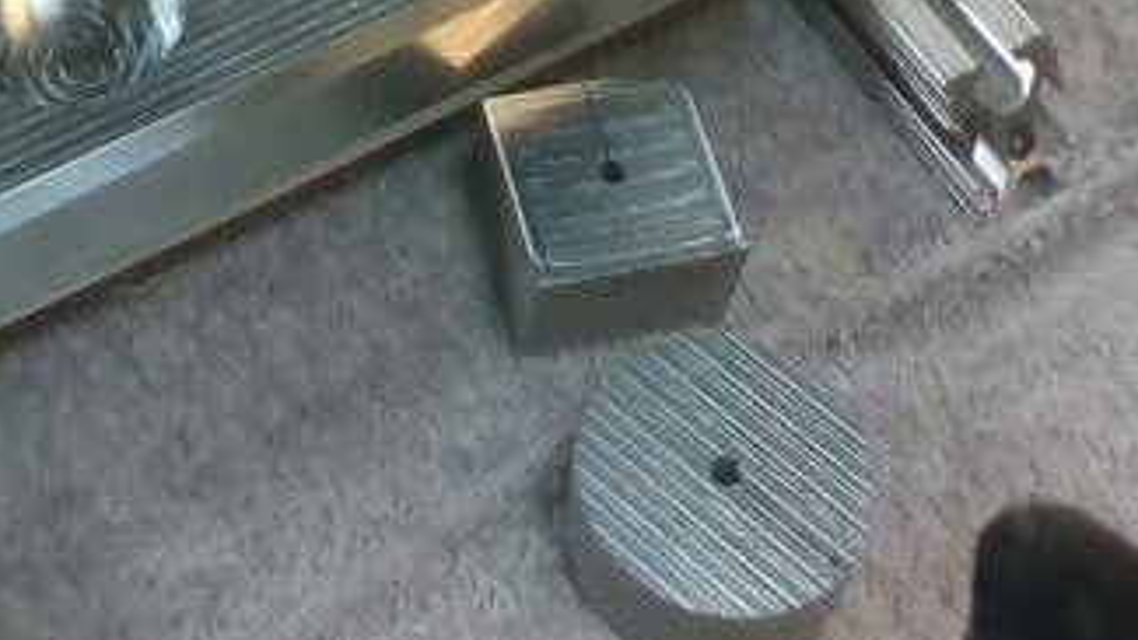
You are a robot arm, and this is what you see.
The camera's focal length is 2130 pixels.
What is the depth value of the metal fixture at <719, 473>? Tell me briefly.
=> The z-distance from the camera to the metal fixture at <719, 473> is 35.1cm.
To grasp the metal fixture at <719, 473>, what opening width is needed? Tell me briefly.
=> From the image, the width of the metal fixture at <719, 473> is estimated at 4.8cm.
Please estimate how far the square metal block at <618, 229> lies from the metal fixture at <719, 473>. Tell me briefly.
=> The square metal block at <618, 229> and the metal fixture at <719, 473> are 4.7cm apart.
